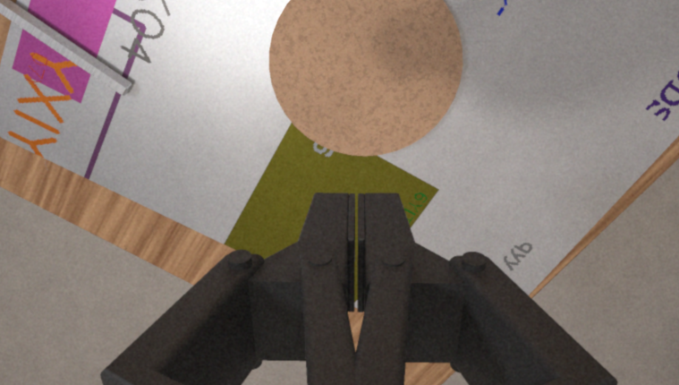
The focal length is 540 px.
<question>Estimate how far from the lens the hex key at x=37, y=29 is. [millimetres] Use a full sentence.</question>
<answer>The hex key at x=37, y=29 appears at a camera distance of 258 millimetres.</answer>
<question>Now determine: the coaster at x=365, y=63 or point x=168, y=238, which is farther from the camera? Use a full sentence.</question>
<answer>Measured from the camera, the farther of the coaster at x=365, y=63 and point x=168, y=238 is point x=168, y=238.</answer>
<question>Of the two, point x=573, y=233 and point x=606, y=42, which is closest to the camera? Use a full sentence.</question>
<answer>Measured from the camera, the closer of point x=573, y=233 and point x=606, y=42 is point x=606, y=42.</answer>
